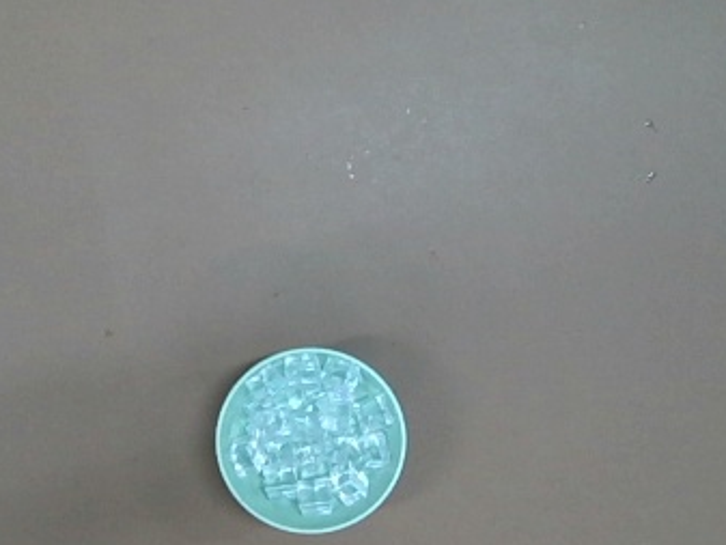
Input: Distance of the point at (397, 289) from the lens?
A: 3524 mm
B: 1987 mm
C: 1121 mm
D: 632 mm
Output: D
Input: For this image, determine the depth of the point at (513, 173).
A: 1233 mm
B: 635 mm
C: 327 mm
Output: B
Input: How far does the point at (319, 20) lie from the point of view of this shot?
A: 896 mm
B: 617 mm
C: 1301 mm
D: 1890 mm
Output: B
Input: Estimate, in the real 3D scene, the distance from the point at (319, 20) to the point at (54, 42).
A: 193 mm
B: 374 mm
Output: A
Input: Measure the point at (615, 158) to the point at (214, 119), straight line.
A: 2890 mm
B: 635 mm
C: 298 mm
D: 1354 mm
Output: C
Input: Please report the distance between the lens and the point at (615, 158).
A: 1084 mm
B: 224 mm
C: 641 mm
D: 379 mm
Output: C
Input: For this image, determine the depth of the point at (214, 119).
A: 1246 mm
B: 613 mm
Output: B
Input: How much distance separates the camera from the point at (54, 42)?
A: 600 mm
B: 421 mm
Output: A
